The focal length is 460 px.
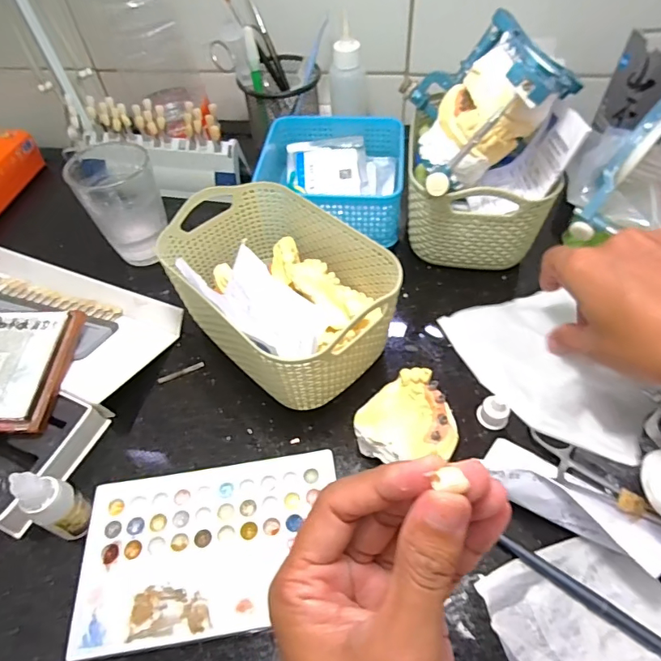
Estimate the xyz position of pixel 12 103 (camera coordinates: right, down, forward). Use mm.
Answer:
(-491, -351, 716)

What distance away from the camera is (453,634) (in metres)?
0.251

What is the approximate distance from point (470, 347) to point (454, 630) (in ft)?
0.625

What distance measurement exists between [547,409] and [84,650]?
0.307 metres

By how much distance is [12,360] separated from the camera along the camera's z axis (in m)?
0.325

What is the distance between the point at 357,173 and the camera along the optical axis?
470 millimetres

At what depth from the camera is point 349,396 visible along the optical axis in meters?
0.344

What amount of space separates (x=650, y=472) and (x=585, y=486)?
0.045m

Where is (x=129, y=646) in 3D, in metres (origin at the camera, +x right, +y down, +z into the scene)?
(-0.107, 0.167, 0.246)

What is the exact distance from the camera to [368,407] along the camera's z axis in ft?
1.004

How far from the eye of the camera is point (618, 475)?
292 millimetres

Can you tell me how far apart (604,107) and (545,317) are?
0.930ft

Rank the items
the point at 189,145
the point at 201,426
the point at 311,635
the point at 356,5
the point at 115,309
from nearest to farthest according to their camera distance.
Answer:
the point at 311,635 → the point at 201,426 → the point at 115,309 → the point at 189,145 → the point at 356,5

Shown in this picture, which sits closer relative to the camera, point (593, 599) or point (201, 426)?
point (593, 599)

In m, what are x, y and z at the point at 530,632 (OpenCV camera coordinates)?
(0.108, 0.163, 0.250)

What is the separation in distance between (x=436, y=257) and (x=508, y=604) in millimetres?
265

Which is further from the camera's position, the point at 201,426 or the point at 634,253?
the point at 201,426

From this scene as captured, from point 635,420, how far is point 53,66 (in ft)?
2.000

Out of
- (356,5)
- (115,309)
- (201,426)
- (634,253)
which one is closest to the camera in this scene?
(634,253)

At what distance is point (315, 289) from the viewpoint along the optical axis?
0.344m

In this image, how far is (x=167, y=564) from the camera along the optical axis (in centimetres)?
27.0

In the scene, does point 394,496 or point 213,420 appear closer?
point 394,496

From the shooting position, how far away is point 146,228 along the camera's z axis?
0.415 meters
